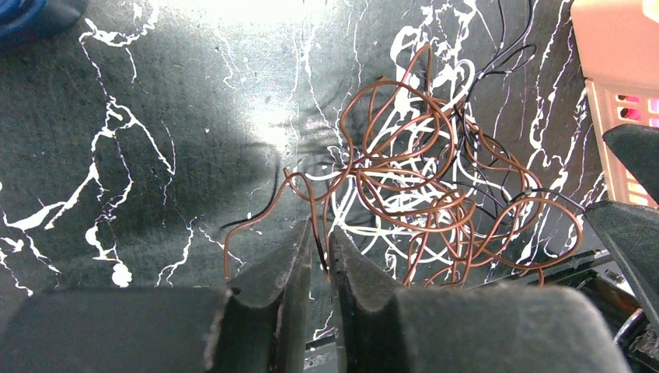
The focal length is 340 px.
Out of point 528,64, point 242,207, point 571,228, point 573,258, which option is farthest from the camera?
point 573,258

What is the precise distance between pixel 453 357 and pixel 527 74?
0.868 ft

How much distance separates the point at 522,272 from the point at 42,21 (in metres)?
0.404

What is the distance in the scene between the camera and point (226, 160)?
0.560ft

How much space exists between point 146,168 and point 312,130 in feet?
0.278

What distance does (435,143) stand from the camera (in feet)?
0.735

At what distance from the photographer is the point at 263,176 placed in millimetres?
182

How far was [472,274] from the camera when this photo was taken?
0.307 meters

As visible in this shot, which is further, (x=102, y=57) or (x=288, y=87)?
(x=288, y=87)

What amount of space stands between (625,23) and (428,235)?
184 mm

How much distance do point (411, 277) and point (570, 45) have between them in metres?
0.210

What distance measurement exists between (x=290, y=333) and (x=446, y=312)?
5.5 cm

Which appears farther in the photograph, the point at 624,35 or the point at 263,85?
the point at 624,35

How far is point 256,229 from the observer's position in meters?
0.194

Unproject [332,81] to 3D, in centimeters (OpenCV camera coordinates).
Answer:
(0.5, -5.7, 17.8)

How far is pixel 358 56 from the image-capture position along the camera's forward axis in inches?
7.02

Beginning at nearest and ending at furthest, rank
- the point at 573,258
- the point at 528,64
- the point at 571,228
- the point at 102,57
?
1. the point at 102,57
2. the point at 528,64
3. the point at 571,228
4. the point at 573,258

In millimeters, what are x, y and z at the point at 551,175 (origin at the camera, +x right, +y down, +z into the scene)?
(204, -13, 298)

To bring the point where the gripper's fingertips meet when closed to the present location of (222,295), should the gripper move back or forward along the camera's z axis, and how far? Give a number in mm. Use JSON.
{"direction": "back", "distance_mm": 112}

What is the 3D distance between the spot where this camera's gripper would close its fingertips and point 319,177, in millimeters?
54

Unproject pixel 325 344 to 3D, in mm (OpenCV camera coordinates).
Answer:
(1, 119, 258)

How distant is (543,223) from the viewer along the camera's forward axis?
32.5 cm

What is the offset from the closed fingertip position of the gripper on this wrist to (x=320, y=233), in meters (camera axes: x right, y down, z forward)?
(0.001, 0.010, 0.064)

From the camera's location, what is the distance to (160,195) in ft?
0.537

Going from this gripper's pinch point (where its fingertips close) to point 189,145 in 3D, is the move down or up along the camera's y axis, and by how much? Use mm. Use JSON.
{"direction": "up", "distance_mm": 39}

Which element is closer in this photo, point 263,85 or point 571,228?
point 263,85

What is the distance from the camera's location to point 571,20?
234mm
